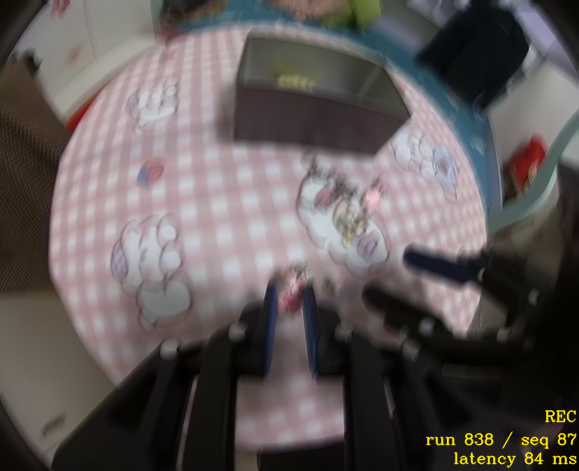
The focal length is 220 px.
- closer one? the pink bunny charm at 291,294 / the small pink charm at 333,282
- The pink bunny charm.
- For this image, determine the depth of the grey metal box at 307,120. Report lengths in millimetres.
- 157 mm.
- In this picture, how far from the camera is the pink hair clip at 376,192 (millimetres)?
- 191 mm.
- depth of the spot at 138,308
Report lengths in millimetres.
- 128 mm.
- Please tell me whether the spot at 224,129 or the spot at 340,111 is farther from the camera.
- The spot at 224,129.
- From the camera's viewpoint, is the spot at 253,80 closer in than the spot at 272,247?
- Nope.
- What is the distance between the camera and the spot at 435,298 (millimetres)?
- 183 mm.
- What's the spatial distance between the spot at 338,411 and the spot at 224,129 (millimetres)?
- 265 mm.
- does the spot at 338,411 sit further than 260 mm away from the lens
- Nope.
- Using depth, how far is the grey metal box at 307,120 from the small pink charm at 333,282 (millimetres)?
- 127 mm.
